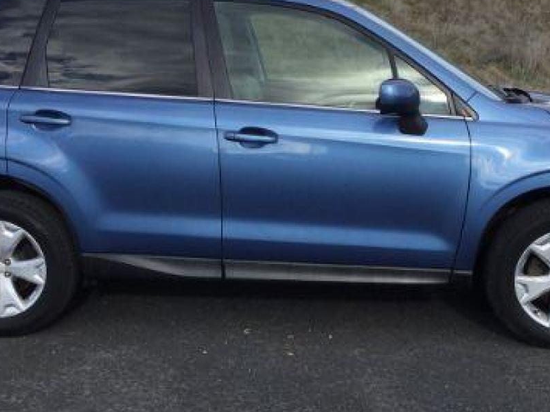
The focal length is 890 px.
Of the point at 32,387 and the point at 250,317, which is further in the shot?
the point at 250,317

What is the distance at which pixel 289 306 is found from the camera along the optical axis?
4928mm

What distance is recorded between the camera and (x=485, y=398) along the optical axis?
3.77m

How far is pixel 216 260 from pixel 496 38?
20.3 m

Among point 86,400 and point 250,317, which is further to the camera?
point 250,317

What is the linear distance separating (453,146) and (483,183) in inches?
8.7

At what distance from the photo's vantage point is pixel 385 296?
201 inches

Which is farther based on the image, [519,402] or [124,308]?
[124,308]

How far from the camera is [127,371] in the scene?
4.05 metres

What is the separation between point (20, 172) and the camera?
4295mm

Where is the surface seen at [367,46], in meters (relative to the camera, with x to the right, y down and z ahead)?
(0.45, -0.77, 4.32)

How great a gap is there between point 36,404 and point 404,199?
1.86 meters

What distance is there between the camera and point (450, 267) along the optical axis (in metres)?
4.27

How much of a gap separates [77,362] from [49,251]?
57 cm

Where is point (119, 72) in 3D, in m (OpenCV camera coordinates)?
(-0.76, -0.65, 4.37)

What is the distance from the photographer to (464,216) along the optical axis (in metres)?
4.18

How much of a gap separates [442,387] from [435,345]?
50 cm

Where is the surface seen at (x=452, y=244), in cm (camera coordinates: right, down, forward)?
(84, 18, 423)

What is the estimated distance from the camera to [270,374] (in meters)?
4.02

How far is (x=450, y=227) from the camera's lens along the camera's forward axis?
4.20 meters

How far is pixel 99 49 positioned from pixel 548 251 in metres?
2.37
